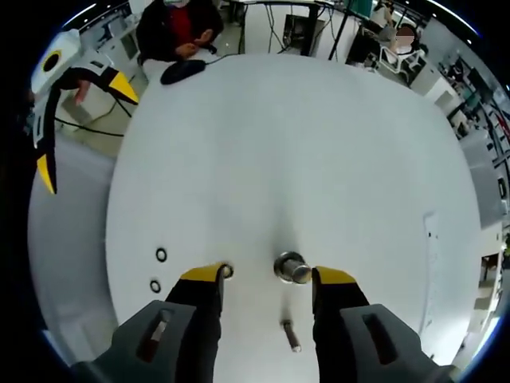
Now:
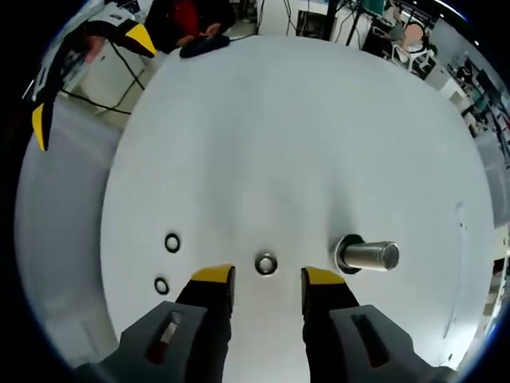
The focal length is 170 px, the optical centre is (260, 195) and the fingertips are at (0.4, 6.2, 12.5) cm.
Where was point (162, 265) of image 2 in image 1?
[154, 271]
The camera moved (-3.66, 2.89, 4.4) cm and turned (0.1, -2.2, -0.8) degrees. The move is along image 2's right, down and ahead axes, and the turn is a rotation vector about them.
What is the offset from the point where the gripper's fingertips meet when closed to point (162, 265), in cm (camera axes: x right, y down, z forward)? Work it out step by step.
Same point in image 1: (154, 271)
Lens distortion: too large to triangulate
Estimated depth ~ 13.3 cm
Right of the camera ~ -9.5 cm
Down from the camera ~ 6.7 cm
Offset = (right, down, depth) - fingertips = (-9.5, 6.7, 13.3) - (0.4, 6.2, 12.5) = (-9.9, 0.5, 0.8) cm
Would closing now pinch that exact spot? no
